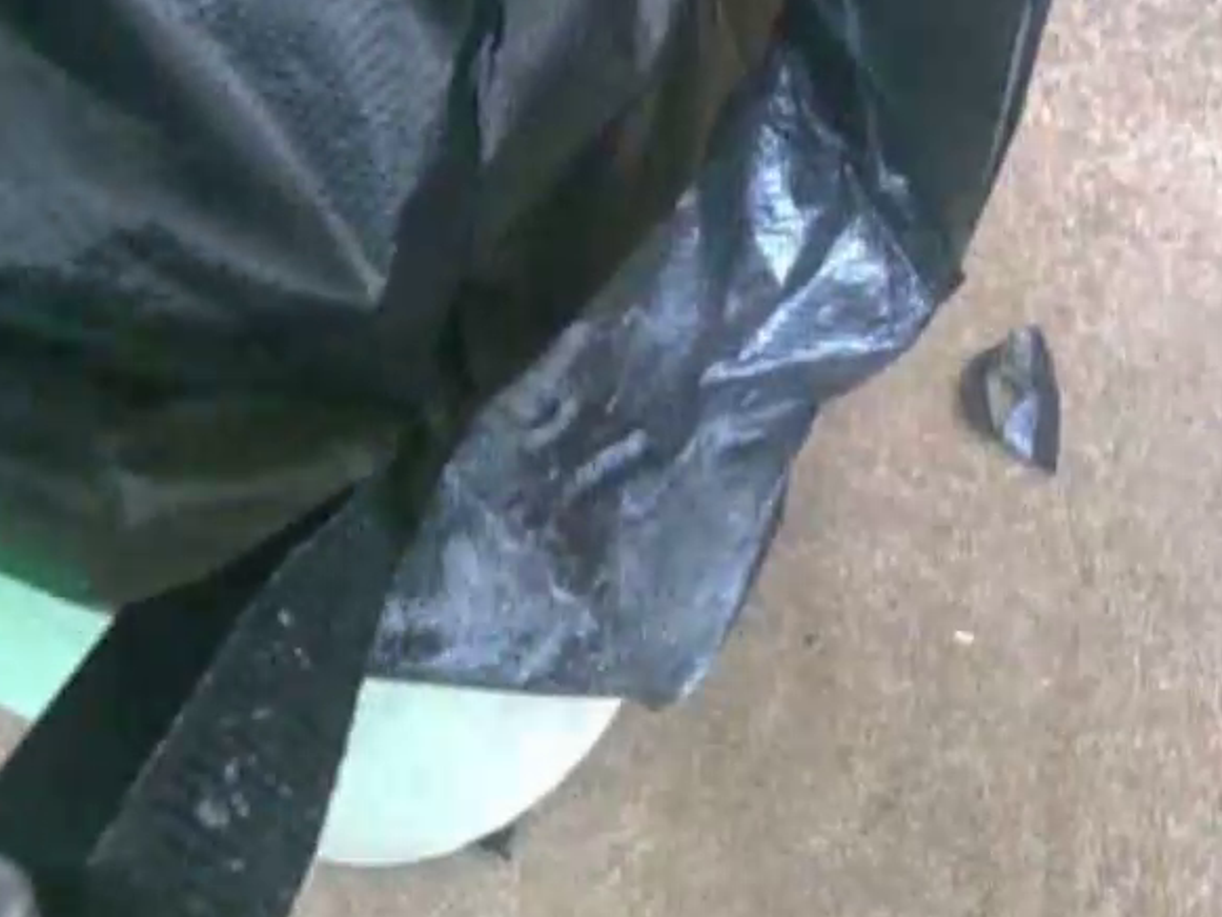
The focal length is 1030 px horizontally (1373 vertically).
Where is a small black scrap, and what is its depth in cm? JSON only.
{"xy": [1012, 402], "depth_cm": 41.9}
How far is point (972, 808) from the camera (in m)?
0.369
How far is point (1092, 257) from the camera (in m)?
0.442
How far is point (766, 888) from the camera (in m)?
0.366
